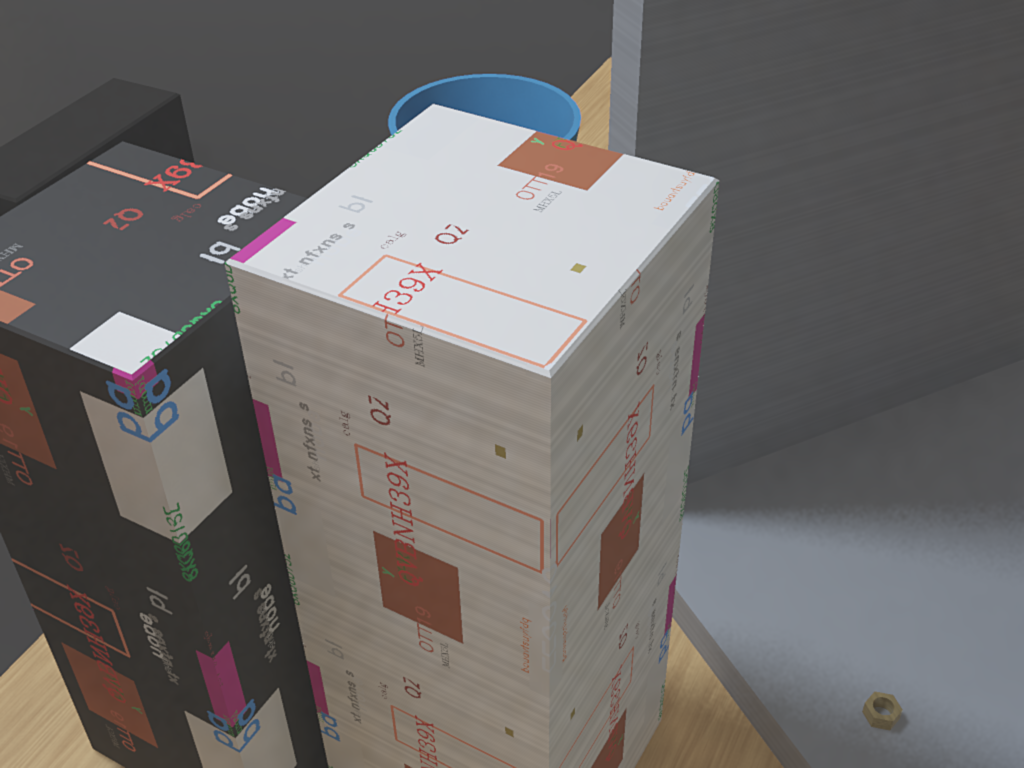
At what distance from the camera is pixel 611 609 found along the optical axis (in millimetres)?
288

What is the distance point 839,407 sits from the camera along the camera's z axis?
456 mm

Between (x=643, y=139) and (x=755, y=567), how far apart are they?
0.158 metres

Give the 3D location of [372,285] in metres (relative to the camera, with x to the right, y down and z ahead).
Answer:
(-0.026, -0.019, 0.227)

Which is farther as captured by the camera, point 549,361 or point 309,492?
point 309,492

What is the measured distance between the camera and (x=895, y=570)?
16.12 inches

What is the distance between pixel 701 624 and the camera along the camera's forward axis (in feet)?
1.293

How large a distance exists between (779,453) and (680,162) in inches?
5.85

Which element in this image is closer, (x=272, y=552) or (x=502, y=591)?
(x=502, y=591)

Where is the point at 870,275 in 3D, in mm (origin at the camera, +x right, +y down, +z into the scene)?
(125, -38, 418)

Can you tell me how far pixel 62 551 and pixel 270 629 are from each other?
5.6 cm

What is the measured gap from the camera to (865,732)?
36.1cm

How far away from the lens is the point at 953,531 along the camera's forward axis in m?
0.423

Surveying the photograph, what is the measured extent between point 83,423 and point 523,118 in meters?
0.347

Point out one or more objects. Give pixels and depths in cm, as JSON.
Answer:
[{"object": "box", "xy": [482, 439], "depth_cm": 22.6}]

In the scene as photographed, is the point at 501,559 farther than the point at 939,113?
No

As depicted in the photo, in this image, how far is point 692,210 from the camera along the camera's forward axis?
246 mm

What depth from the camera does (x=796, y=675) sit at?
0.377 metres
